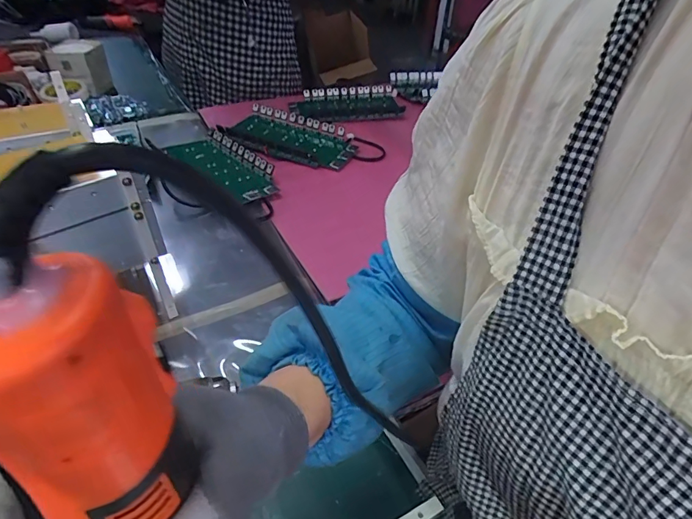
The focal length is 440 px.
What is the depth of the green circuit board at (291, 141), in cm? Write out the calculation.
Endpoints: (225, 128), (346, 165)
Actual size ≈ 28.3 cm
Size in the image = √((346 − 225)² + (165 − 128)²) = 127 px
Depth = focal length × actual size ÷ size in the image = 440 × 28.3 ÷ 127 = 98.0 cm
